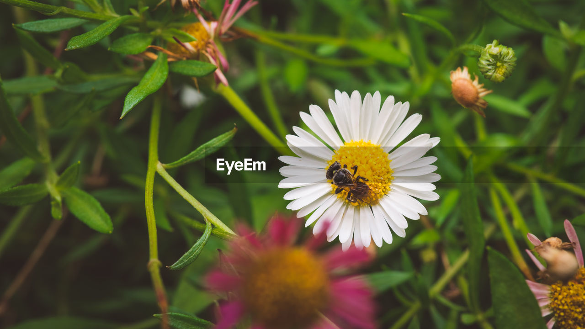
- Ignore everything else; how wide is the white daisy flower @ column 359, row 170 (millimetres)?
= 21
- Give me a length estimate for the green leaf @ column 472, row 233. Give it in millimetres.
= 20
